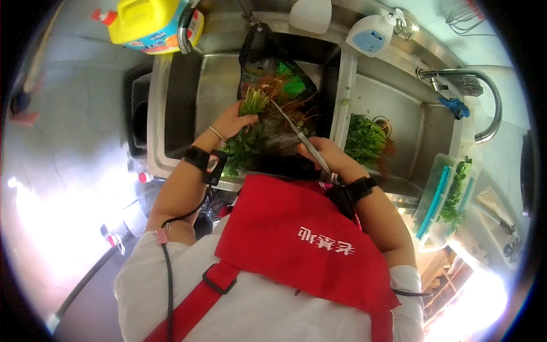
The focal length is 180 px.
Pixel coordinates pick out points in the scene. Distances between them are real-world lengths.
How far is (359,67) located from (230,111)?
0.676 m

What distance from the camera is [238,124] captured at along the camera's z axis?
1.240 feet

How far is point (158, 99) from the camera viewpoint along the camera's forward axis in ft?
1.446

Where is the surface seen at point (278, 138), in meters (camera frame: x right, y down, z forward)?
(0.030, -0.098, 0.476)

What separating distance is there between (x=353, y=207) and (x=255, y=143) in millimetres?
301

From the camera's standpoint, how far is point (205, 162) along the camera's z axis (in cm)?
33.7

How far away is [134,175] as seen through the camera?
2.876 ft

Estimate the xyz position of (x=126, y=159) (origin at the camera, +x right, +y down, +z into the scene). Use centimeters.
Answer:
(-91.5, -9.6, 86.7)

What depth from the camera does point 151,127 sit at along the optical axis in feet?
1.554

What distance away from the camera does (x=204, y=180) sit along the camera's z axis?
12.86 inches

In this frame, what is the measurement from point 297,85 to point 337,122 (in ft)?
0.523

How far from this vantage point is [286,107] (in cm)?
47.2

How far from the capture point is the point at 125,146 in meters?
0.831

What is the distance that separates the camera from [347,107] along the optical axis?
1.358 ft

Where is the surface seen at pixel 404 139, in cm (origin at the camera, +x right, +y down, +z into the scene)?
(63.3, -16.2, 61.1)

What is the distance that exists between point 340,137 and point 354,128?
0.583 ft

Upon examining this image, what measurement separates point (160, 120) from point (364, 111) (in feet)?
2.511
